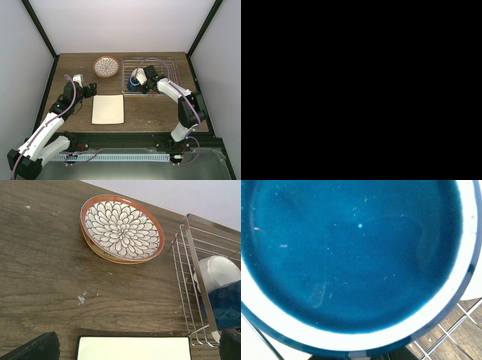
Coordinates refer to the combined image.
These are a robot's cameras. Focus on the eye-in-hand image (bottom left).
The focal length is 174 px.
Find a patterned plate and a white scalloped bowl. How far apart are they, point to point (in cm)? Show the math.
Patterned plate: pixel (122, 228), depth ≈ 43.6 cm
White scalloped bowl: pixel (218, 271), depth ≈ 42.5 cm
Offset across the image ≈ 26.1 cm
Depth offset = 43.6 − 42.5 = 1.1 cm
Distance = √(offset across the image² + depth offset²) = √(26.1² + 1.1²) = 26.1 cm
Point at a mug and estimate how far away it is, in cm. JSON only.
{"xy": [234, 304], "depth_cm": 30.3}
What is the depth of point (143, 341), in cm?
32.1
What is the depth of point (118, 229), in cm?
42.8
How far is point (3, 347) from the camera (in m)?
0.245
